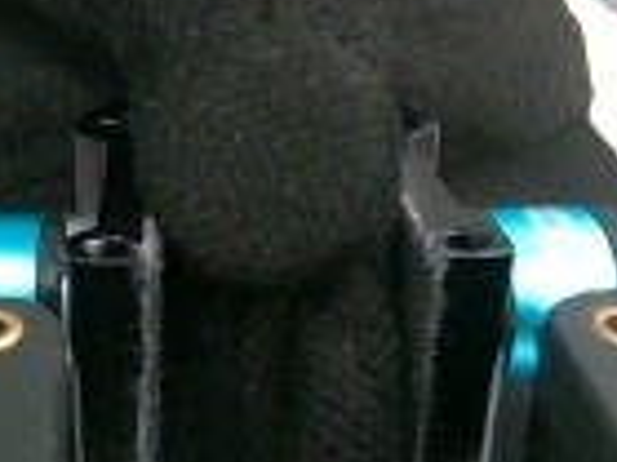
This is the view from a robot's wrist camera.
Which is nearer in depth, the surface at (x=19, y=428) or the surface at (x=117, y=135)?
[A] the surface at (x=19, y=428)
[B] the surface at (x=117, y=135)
[A] the surface at (x=19, y=428)
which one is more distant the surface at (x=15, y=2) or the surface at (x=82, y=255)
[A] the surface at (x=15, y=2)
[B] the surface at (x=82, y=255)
[A] the surface at (x=15, y=2)
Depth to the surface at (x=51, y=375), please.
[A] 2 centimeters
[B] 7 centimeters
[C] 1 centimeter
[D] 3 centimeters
[B] 7 centimeters
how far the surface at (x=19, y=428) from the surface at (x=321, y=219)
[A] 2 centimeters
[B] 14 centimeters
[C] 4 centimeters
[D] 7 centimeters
[C] 4 centimeters
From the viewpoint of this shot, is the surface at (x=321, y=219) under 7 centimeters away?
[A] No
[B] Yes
[A] No
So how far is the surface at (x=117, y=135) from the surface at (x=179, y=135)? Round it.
1 centimeter
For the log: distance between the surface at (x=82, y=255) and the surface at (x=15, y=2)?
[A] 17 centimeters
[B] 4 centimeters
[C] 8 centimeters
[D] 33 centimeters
[B] 4 centimeters
